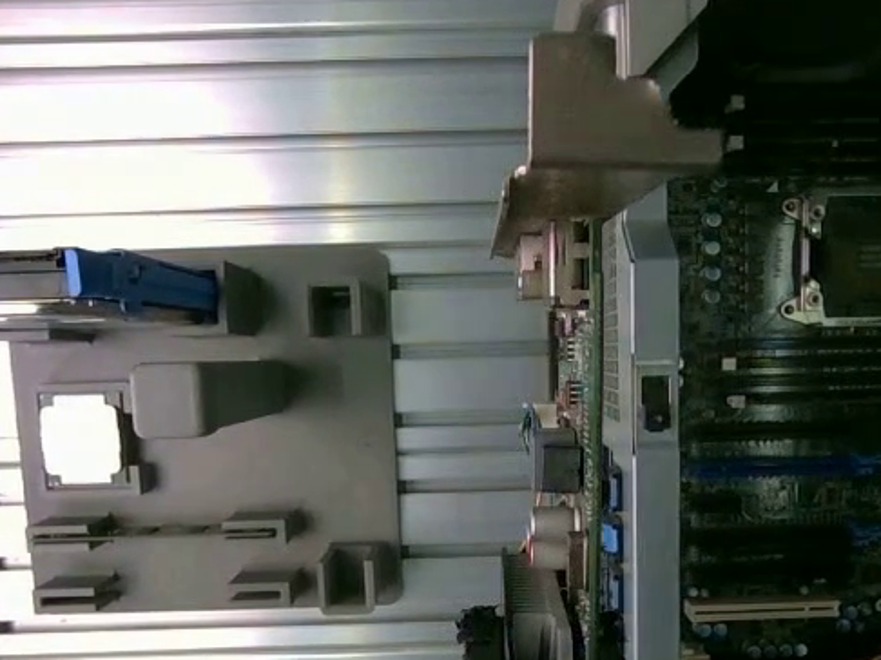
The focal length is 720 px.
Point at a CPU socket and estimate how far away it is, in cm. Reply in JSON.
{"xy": [874, 245], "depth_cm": 39.1}
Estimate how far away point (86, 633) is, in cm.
43.3
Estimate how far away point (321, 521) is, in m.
0.420
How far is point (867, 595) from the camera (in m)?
0.416
